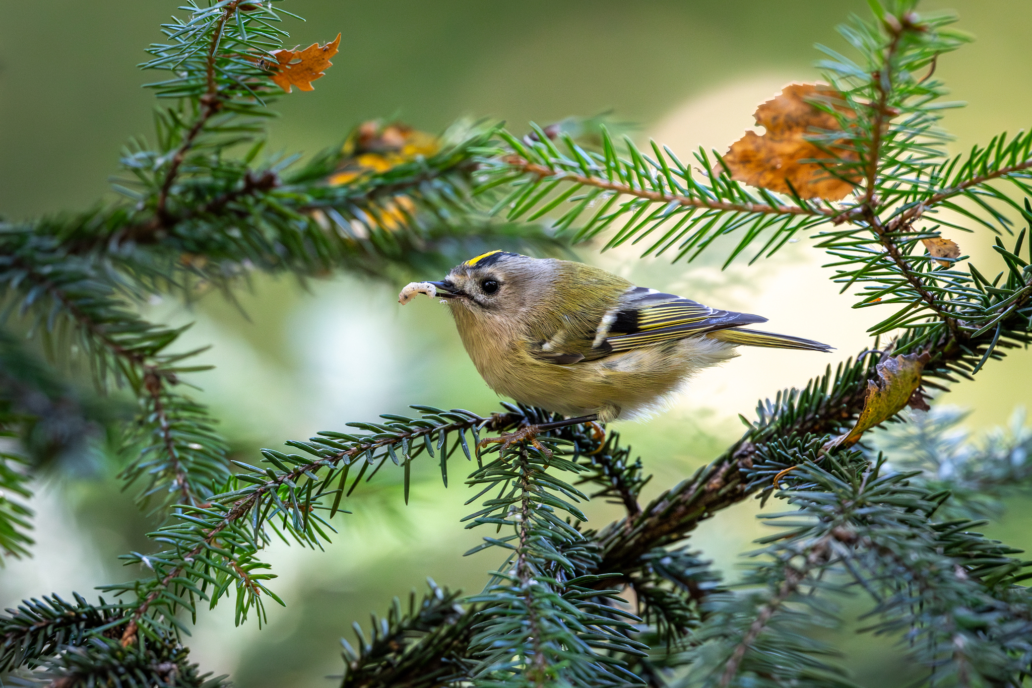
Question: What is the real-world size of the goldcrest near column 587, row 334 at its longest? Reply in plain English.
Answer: I'd guess 90 mm.

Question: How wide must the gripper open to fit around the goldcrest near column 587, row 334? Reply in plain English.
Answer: 31 mm

